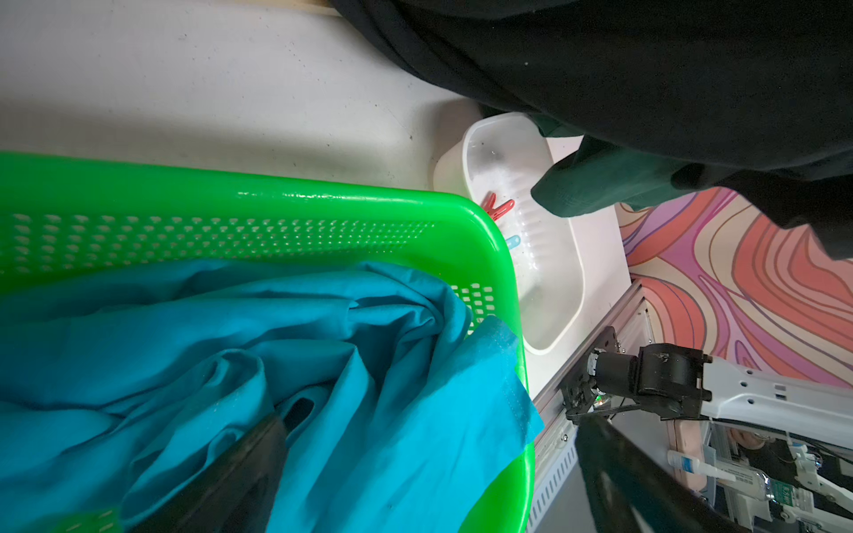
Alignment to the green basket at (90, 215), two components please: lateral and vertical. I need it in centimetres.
13.1 cm left; 5.1 cm up
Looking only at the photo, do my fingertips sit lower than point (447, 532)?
no
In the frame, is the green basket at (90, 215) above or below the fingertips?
above
